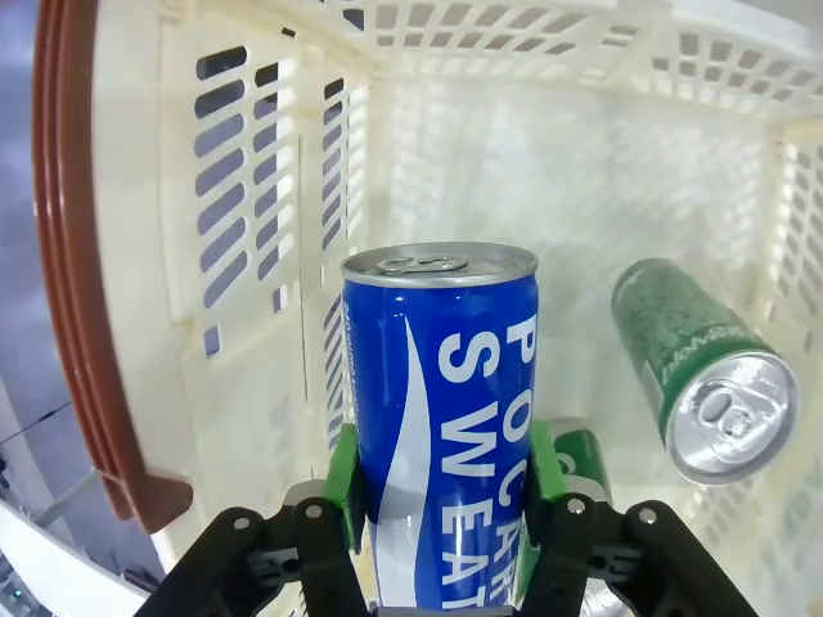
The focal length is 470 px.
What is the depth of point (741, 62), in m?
0.11
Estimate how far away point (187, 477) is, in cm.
12.2
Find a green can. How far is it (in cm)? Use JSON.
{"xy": [722, 392], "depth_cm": 12.3}
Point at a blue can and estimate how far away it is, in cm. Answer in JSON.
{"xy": [441, 314], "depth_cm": 10.0}
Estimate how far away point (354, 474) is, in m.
0.12
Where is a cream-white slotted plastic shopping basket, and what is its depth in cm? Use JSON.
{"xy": [275, 138], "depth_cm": 15.2}
